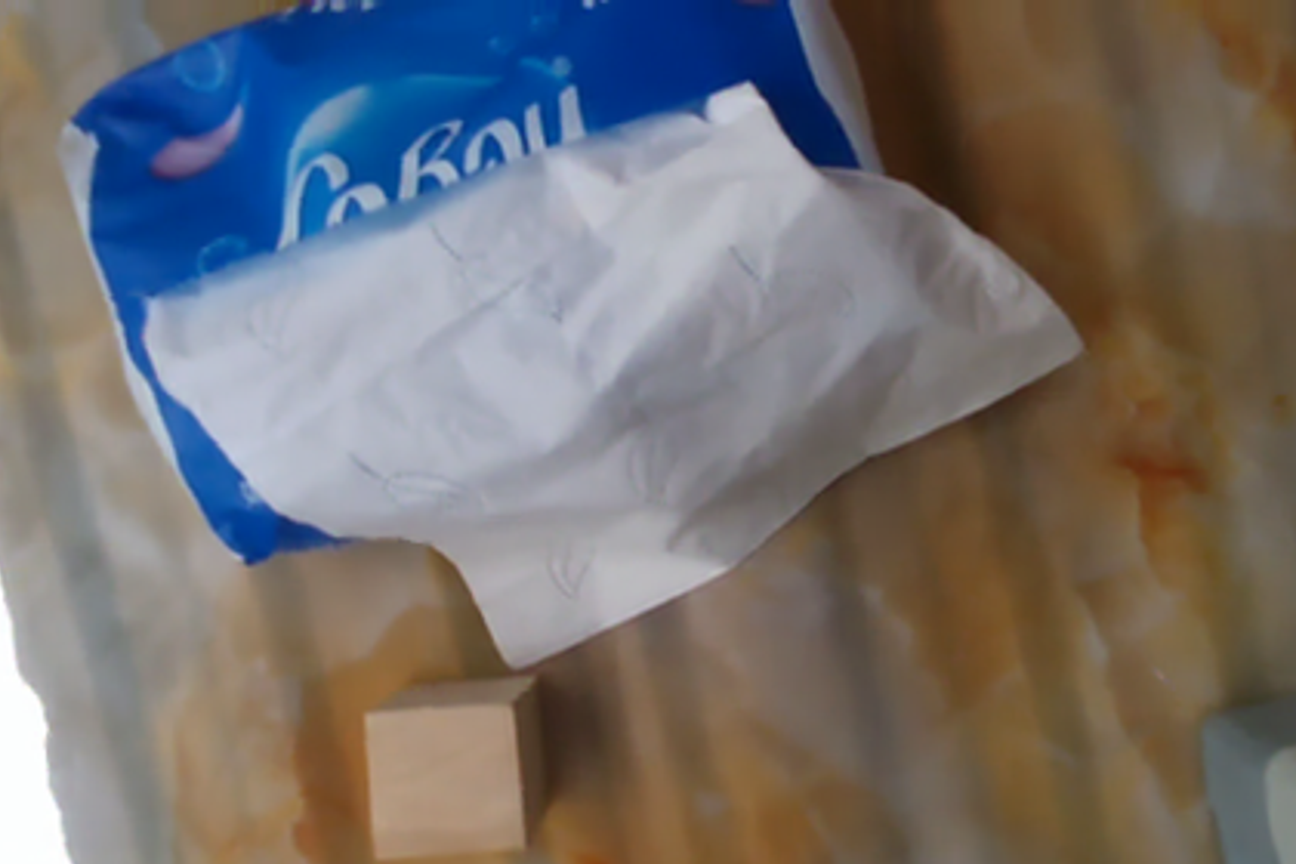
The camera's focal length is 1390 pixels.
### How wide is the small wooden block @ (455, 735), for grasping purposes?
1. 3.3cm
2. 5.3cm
1.

